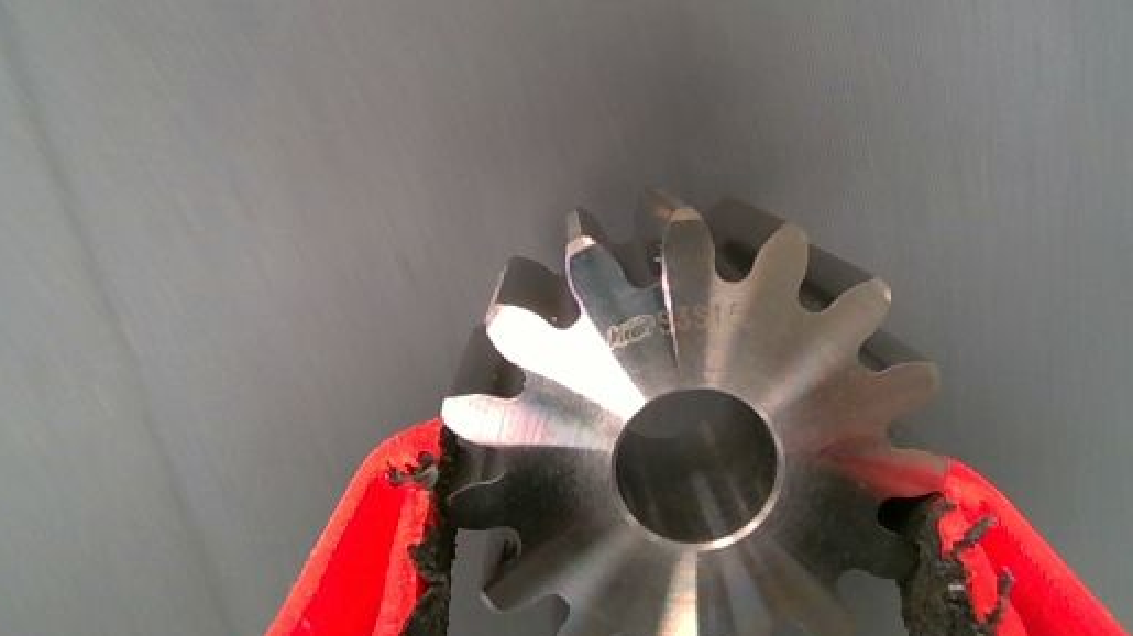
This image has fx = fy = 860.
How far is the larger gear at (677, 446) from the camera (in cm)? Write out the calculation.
Actual span ≈ 4.4 cm
Opposite edges: (466, 361), (884, 529)
Span in pixels = sqrt((884 - 466)^2 + (529 - 361)^2) = 450 px
Distance from the camera = focal length * actual span / span in pixels = 860 * 4.4 / 450 = 8.4 cm
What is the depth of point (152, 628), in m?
0.152
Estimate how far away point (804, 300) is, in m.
0.083
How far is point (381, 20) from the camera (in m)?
0.134
